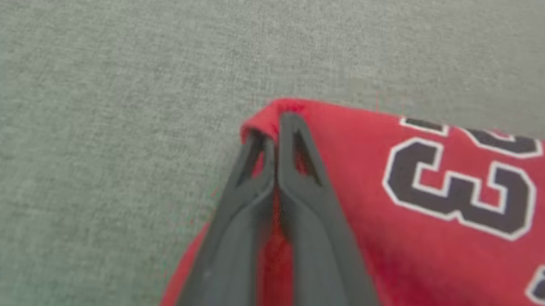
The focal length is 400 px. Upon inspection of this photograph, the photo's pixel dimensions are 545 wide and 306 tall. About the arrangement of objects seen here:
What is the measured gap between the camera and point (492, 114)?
153 millimetres

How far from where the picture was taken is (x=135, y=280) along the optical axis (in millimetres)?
95

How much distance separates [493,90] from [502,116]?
0.014 meters

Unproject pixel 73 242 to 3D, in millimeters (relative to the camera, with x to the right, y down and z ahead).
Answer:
(-48, 22, 97)

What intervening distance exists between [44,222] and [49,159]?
18mm

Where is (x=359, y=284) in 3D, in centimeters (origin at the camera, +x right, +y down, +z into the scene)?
(1.3, 2.0, 6.3)

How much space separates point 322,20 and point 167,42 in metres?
0.068

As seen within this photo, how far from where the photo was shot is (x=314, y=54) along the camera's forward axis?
15.3 centimetres

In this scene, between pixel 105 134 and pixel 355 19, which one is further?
pixel 355 19

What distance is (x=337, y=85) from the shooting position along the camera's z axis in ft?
0.476

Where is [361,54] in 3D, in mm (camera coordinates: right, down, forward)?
(37, -41, 159)

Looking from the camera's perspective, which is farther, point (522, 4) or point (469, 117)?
point (522, 4)

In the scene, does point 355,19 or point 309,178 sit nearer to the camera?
point 309,178

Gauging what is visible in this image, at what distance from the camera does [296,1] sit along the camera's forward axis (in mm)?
174

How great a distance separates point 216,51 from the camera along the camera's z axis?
0.143 meters

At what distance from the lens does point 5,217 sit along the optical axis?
97 mm

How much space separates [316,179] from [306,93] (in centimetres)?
6.0

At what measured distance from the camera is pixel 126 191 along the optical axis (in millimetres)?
106

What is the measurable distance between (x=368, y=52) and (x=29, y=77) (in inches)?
4.88

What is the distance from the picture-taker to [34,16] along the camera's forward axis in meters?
0.136

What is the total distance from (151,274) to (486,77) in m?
0.154

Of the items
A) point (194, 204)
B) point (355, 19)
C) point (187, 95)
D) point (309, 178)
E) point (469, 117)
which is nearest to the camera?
point (309, 178)

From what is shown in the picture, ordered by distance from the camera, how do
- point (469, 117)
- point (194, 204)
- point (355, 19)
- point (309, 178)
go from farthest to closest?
point (355, 19)
point (469, 117)
point (194, 204)
point (309, 178)
